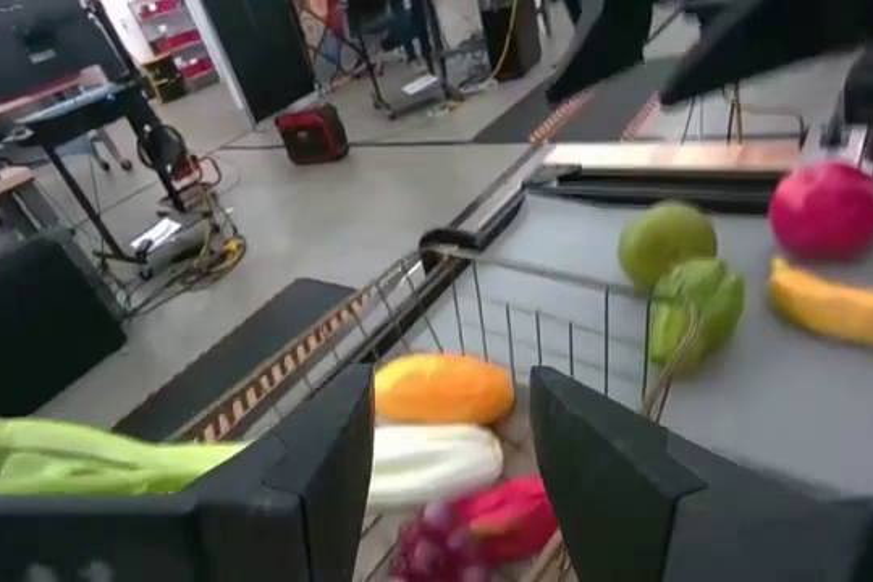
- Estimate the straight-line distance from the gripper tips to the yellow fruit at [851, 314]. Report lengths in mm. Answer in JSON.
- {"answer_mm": 397}
